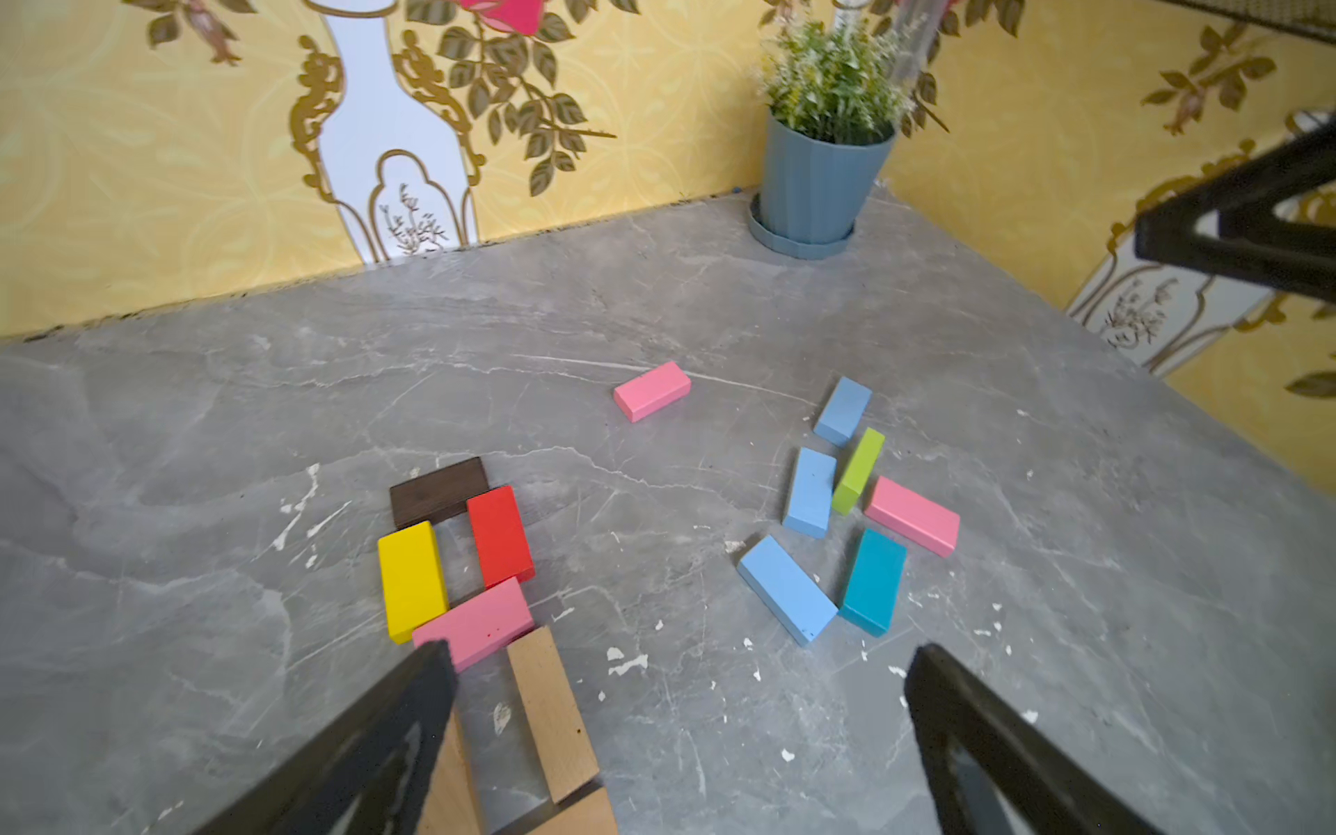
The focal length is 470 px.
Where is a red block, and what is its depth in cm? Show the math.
Location: (494, 511)
Edge pixels: (490, 491), (510, 577)
Apparent size = sqrt((510 - 490)^2 + (577 - 491)^2) = 88 px
Physical size ≈ 5.7 cm
Depth = focal length * physical size / apparent size = 470 * 5.7 / 88 = 30.4 cm
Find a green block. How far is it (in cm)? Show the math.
Location: (856, 476)
Edge pixels: (838, 512), (876, 431)
Apparent size = sqrt((876 - 838)^2 + (512 - 431)^2) = 89 px
Physical size ≈ 6.5 cm
Depth = focal length * physical size / apparent size = 470 * 6.5 / 89 = 34.3 cm
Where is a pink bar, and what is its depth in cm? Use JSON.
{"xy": [916, 517], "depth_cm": 33.1}
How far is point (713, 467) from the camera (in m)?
0.360
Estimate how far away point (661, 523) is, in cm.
32.9
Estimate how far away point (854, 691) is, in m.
0.273
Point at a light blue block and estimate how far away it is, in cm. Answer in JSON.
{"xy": [804, 610], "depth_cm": 28.6}
